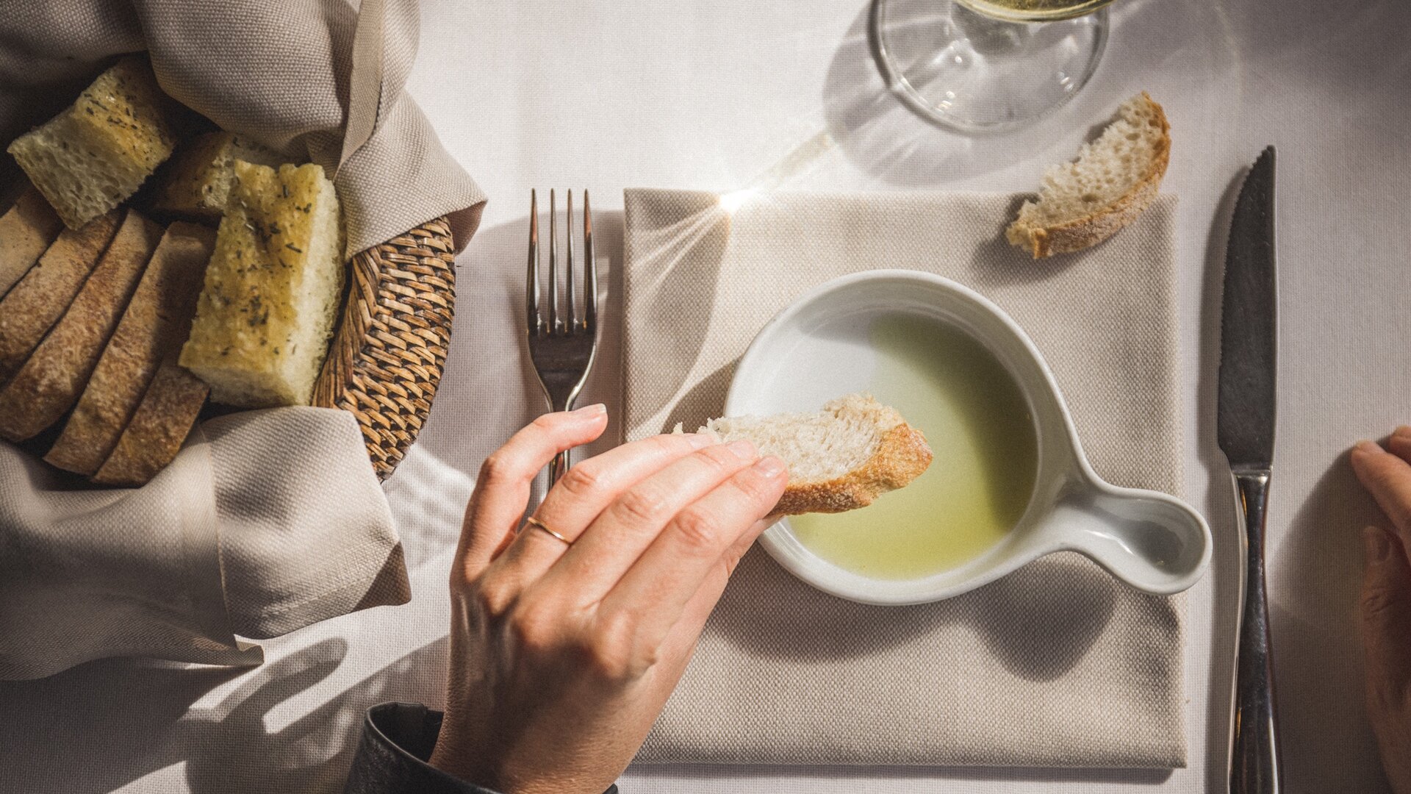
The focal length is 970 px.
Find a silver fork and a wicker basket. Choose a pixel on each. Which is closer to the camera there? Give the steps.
Silver fork: pixel (559, 334), depth ≈ 34.2 cm
Wicker basket: pixel (392, 340), depth ≈ 28.0 cm
Depths: 28.0 < 34.2
Closer: wicker basket
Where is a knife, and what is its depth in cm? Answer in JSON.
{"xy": [1249, 464], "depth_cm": 34.5}
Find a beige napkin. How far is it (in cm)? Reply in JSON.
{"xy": [982, 640], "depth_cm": 33.9}
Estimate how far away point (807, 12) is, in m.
0.36
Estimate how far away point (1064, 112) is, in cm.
35.5
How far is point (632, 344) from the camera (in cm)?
34.1
